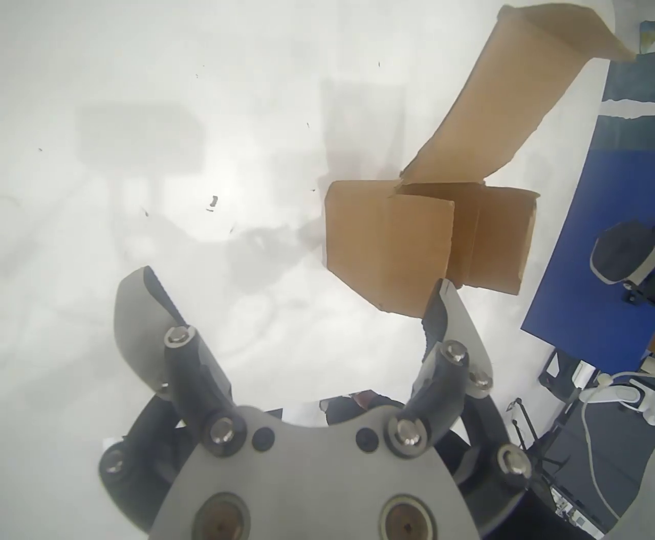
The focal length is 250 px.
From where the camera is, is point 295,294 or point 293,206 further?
point 295,294

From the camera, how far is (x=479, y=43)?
216 mm

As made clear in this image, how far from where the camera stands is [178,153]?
0.157 metres

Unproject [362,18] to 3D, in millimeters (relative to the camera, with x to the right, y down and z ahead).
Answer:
(33, -190, 172)

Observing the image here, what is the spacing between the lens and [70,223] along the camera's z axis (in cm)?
14.4

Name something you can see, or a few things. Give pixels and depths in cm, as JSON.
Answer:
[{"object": "carton", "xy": [389, 251], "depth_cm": 13.9}]

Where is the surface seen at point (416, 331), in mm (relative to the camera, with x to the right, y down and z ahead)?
(127, 79, 312)

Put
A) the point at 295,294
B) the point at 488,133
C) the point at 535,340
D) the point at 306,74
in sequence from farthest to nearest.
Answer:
1. the point at 535,340
2. the point at 295,294
3. the point at 306,74
4. the point at 488,133

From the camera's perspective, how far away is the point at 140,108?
14.1 centimetres

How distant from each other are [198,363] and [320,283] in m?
0.164

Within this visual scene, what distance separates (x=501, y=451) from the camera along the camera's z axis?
63mm

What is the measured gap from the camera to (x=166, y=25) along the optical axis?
0.132m

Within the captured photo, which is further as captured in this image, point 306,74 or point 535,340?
point 535,340

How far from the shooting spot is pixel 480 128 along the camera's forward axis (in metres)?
0.110

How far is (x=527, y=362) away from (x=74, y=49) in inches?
123.25

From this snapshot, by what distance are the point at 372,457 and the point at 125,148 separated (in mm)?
199

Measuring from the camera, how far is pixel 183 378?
6.7cm

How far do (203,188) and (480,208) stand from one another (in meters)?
0.185
